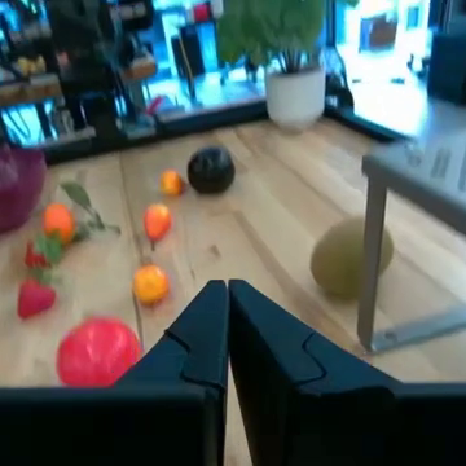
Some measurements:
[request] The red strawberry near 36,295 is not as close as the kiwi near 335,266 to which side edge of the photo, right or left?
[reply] right
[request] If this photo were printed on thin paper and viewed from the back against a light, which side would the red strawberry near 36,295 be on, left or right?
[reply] right
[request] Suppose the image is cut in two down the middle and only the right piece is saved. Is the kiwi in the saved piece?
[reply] yes
